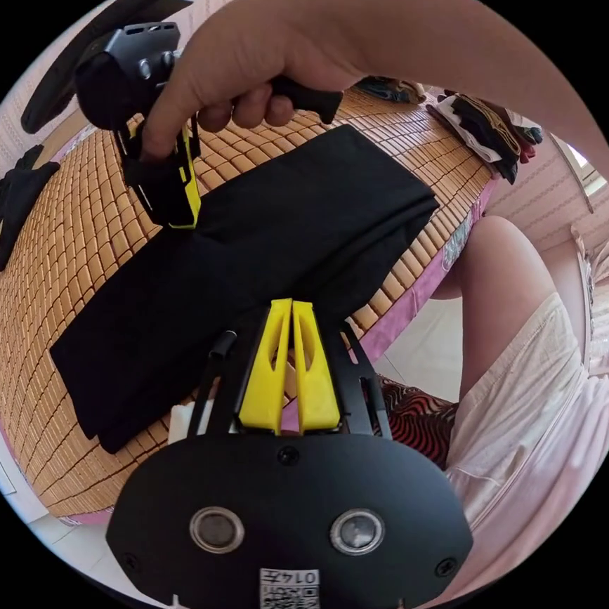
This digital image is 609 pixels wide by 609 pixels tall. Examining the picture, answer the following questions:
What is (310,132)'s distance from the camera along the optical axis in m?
0.30

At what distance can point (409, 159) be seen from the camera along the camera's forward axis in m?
0.34

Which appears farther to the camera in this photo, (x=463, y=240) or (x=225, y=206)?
(x=463, y=240)

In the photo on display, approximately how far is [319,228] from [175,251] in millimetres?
183

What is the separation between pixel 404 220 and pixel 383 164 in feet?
0.42

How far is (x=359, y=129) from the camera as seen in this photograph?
336 mm

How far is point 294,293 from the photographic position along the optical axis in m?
0.23

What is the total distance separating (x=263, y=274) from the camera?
0.22 m

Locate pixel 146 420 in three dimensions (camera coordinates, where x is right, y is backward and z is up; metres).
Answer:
(-0.190, -0.168, -0.142)

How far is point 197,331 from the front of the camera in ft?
0.64

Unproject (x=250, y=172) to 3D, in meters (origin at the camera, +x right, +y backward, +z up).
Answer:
(-0.080, -0.254, 0.200)

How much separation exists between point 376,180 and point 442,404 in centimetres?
41.5

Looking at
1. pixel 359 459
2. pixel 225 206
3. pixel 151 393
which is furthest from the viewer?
pixel 225 206

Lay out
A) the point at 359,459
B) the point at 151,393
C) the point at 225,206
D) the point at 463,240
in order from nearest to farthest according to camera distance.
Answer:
the point at 359,459 → the point at 151,393 → the point at 225,206 → the point at 463,240

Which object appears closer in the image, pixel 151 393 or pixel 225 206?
pixel 151 393

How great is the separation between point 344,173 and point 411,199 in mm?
118

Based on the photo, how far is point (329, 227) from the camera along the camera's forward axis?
23.9 centimetres

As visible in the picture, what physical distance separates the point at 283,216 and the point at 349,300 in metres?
0.13

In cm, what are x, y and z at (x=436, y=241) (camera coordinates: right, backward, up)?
(23.5, -29.7, 11.1)

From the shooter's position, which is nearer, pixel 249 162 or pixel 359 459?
pixel 359 459

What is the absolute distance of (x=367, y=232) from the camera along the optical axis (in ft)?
0.83

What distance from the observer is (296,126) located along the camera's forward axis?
30.7 cm

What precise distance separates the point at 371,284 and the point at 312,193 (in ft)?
0.49
